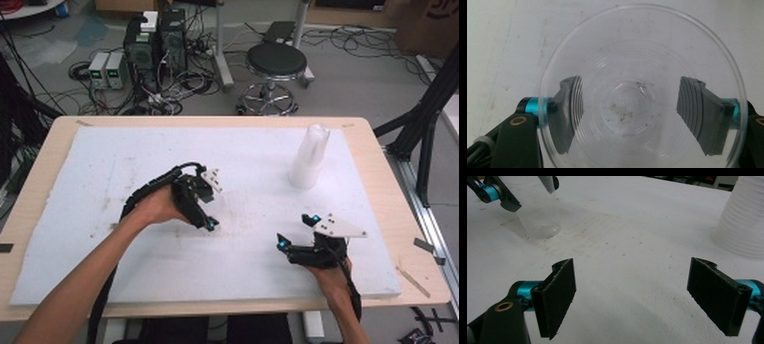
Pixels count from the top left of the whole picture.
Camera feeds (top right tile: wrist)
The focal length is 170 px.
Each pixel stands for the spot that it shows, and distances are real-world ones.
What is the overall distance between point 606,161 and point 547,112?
0.238 feet

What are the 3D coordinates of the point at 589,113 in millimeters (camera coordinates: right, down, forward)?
(-22, 25, 138)

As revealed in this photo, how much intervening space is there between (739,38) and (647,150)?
0.454ft

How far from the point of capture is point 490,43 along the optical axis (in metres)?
0.162

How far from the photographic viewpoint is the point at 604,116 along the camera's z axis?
0.136 meters

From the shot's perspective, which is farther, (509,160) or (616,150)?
(616,150)

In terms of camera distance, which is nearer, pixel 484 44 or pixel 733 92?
pixel 733 92

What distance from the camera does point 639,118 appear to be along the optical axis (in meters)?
0.145

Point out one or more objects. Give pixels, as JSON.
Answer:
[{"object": "single clear plastic cup", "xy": [629, 52]}]

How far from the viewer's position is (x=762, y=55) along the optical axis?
155 mm

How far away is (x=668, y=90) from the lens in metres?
0.145

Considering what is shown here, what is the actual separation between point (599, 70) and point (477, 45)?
12.4cm

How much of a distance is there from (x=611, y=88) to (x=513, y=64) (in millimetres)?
97

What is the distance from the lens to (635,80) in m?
0.145

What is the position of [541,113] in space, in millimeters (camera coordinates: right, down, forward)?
(-35, 14, 76)

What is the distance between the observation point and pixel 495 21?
16.6 cm

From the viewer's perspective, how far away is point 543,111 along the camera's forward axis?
76 mm

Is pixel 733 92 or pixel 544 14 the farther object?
pixel 544 14
